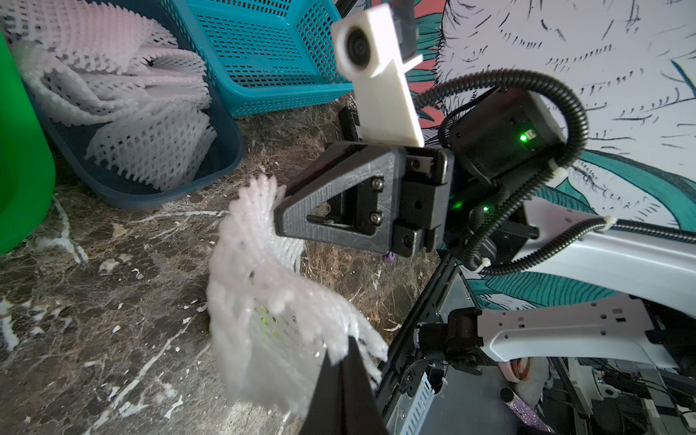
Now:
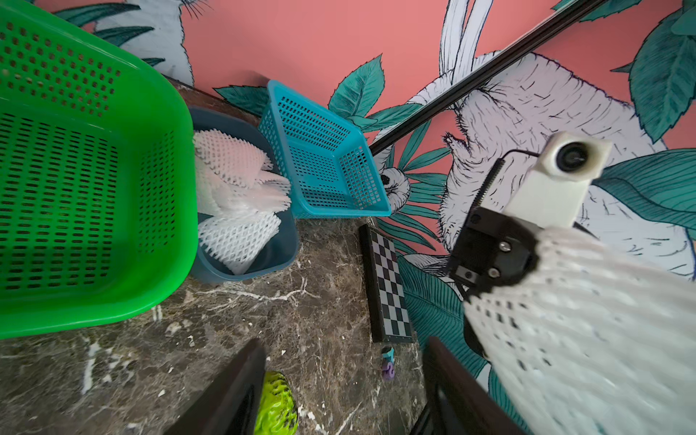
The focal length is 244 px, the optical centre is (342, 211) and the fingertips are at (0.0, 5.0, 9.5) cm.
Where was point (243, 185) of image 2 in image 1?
[113, 70]
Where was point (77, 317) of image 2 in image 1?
out of view
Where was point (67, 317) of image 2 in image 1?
out of view
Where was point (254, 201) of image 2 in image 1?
[143, 92]
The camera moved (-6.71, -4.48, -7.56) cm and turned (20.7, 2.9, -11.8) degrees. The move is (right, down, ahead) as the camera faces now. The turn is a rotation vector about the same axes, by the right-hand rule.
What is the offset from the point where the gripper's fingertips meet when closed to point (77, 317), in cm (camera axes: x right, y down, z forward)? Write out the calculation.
Match in image 1: out of view, so can't triangulate
Depth ≈ 16.8 cm
Right of the camera ≈ -18.3 cm
Down from the camera ≈ 6.9 cm
Offset = (right, down, depth) - fingertips = (-18.3, 6.9, 16.8) - (0.0, 5.0, 9.5) = (-18.3, 1.9, 7.3) cm
Between the fingers? no
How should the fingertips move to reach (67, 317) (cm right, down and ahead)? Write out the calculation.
Match in image 1: out of view, so can't triangulate
Depth ≈ 16.5 cm
Right of the camera ≈ -18.6 cm
Down from the camera ≈ 6.7 cm
Offset = (right, down, depth) - fingertips = (-18.6, 6.7, 16.5) - (0.0, 5.0, 9.5) = (-18.6, 1.7, 7.0) cm
Between the fingers? no
